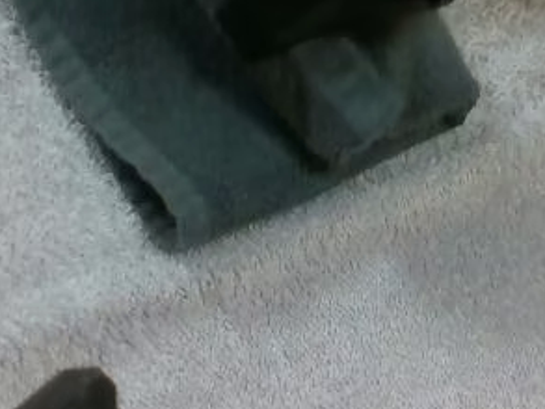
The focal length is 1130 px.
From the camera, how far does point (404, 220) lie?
445 millimetres

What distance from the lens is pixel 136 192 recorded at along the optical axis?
0.409 metres

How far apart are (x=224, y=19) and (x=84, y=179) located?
77mm

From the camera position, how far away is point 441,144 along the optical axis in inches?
18.24

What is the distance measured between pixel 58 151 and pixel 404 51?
0.131 meters

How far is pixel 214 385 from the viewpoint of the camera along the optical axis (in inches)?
15.60

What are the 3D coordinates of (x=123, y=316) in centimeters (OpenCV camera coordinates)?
(-4.9, 3.8, 39.3)

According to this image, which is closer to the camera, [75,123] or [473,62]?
[75,123]

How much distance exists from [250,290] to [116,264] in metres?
0.048

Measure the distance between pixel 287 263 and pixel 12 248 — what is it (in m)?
0.096

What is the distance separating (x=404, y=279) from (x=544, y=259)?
0.068m

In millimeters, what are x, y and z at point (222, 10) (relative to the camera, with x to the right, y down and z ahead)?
(-17, -64, 376)

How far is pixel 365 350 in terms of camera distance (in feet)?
1.378

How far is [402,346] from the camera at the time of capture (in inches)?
16.78

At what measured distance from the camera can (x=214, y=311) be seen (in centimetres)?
40.4

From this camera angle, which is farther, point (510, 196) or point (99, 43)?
point (510, 196)

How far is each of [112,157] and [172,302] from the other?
0.183ft

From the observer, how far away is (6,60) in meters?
0.408

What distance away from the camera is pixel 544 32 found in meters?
0.505

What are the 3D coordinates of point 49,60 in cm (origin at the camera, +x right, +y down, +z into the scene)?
(-7.8, -5.1, 41.0)
